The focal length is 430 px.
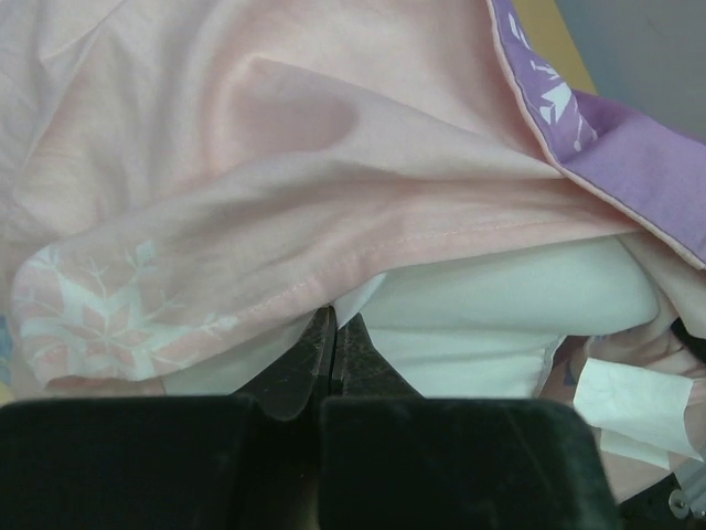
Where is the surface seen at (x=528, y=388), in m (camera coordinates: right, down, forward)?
(0.079, 0.053, 0.196)

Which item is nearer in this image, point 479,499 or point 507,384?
point 479,499

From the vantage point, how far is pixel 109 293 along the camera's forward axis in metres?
0.155

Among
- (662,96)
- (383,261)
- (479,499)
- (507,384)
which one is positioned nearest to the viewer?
(479,499)

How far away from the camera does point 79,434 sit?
33 mm

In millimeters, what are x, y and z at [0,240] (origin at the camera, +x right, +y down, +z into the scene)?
(-152, -13, 182)

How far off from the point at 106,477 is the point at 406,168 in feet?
0.412

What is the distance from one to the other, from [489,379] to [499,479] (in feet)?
0.568

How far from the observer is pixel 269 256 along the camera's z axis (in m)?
0.146

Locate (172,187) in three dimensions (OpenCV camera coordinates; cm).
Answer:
(-7.2, -3.3, 16.8)

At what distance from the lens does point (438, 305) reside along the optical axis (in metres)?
0.161

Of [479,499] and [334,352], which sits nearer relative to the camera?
[479,499]

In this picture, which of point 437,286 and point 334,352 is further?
point 437,286

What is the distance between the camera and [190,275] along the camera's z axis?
151 millimetres

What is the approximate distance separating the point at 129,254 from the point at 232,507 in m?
0.139

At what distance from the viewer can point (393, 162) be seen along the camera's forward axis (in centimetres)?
14.1

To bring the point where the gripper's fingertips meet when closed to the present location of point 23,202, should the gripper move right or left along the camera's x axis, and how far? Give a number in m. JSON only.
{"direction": "left", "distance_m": 0.134}

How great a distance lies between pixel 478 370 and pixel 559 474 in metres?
0.169

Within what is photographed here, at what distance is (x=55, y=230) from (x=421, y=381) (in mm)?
166

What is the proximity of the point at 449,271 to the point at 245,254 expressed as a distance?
0.073m

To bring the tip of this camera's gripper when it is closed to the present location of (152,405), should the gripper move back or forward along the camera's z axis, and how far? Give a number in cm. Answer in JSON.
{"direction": "back", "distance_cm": 11.5}

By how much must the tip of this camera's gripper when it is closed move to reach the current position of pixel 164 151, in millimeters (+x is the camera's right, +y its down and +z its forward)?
(-69, -63, 20)

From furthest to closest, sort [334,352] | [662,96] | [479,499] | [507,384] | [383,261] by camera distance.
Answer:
[662,96] → [507,384] → [383,261] → [334,352] → [479,499]

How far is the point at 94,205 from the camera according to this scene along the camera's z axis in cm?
17.8

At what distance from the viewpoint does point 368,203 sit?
0.484ft

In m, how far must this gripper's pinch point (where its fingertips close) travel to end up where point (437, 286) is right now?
0.039

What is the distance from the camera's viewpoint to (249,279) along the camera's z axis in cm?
14.6
